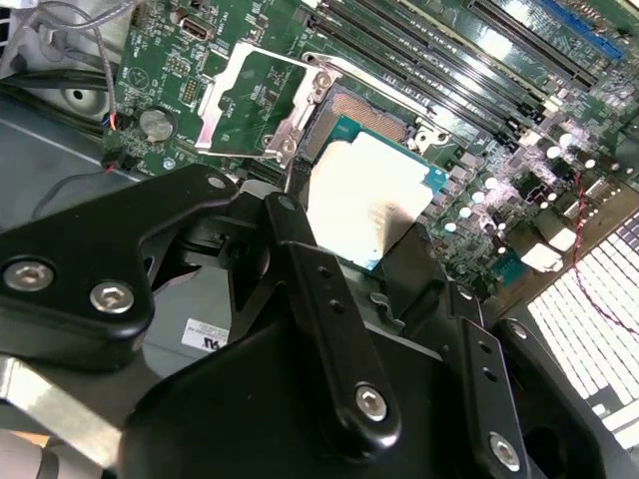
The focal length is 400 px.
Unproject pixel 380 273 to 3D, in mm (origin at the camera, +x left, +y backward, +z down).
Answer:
(-49, -314, 29)

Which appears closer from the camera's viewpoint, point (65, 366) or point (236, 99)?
point (65, 366)

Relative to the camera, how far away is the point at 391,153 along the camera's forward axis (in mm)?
140

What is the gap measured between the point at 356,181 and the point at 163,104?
0.160 m

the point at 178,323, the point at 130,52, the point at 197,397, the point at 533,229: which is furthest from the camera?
the point at 533,229

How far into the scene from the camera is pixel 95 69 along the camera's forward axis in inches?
9.68

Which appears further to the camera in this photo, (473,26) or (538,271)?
(538,271)

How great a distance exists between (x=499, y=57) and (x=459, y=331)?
7.31 inches

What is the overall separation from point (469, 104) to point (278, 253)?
192 millimetres

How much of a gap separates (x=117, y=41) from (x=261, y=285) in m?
0.211

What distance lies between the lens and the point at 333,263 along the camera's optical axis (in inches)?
3.64

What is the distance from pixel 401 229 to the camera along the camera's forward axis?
0.505ft

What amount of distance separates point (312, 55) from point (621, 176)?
0.680ft

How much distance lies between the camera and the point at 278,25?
0.215 metres

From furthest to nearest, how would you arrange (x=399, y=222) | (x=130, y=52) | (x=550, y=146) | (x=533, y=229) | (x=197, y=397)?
(x=533, y=229), (x=550, y=146), (x=130, y=52), (x=399, y=222), (x=197, y=397)

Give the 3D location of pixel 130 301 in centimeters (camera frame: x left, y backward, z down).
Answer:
(3.1, -6.4, 1.1)

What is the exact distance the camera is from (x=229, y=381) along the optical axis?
2.49 inches

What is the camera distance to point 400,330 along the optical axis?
0.129 metres

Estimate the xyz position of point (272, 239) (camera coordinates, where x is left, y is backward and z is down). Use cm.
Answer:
(1.2, -9.9, 0.0)

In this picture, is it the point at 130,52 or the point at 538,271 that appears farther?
the point at 538,271

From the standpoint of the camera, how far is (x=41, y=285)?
0.059 meters

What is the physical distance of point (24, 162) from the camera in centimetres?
22.6

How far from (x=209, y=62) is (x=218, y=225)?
16.1 cm
